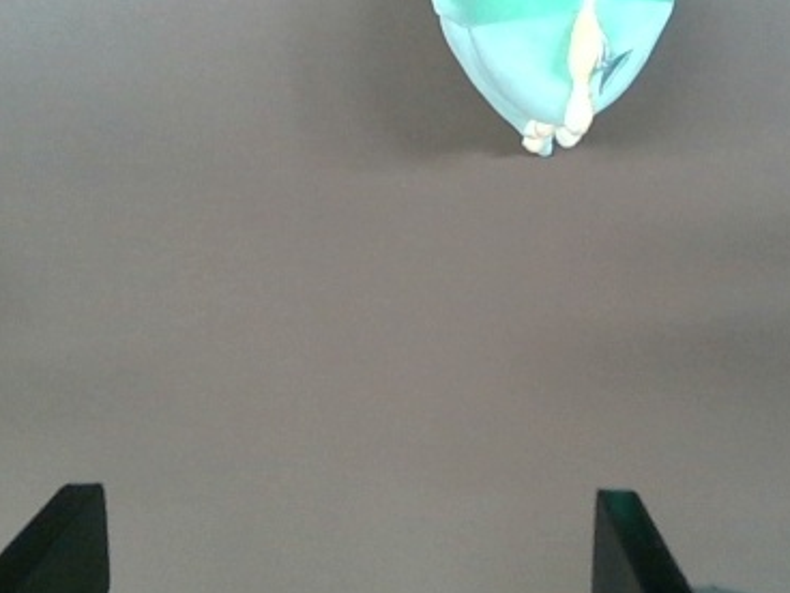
(1) Along the line the hand is pointing, how far ahead of the fingertips does the plush lie, in cm? Just the number.
Solution: 23.8
(2) camera image wise should i go up or down to be aiming at the plush
Solution: up
(3) Quick one: is the plush leftward of the tool tip? (Y/N)
Solution: N
